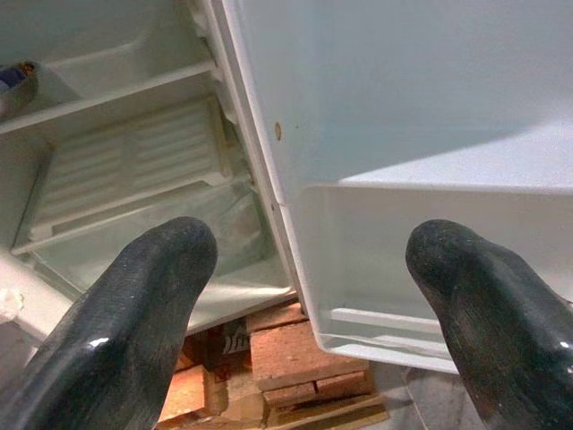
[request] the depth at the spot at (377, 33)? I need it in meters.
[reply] 0.284 m.
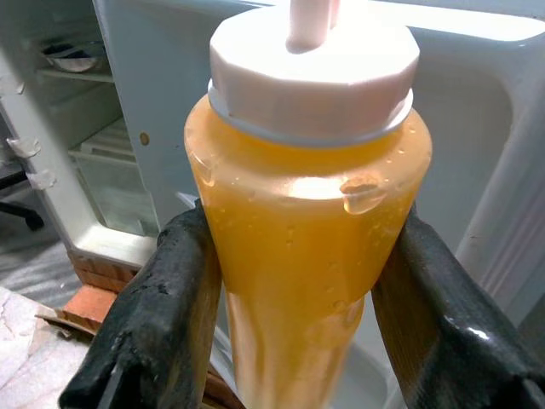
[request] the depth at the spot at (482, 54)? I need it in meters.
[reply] 0.114 m.
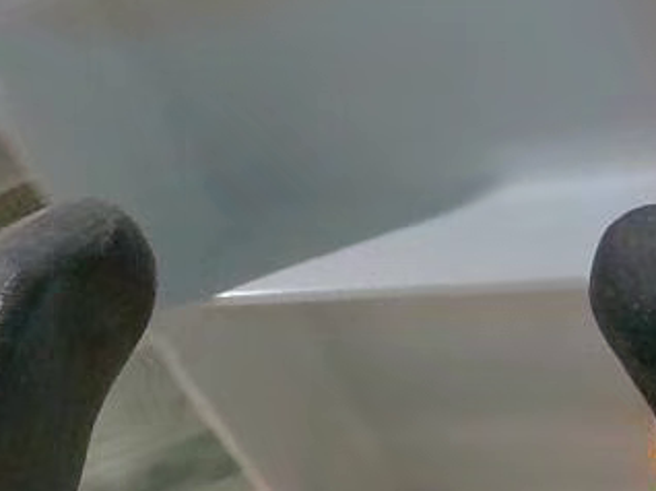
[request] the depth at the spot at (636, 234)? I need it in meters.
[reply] 0.095 m.
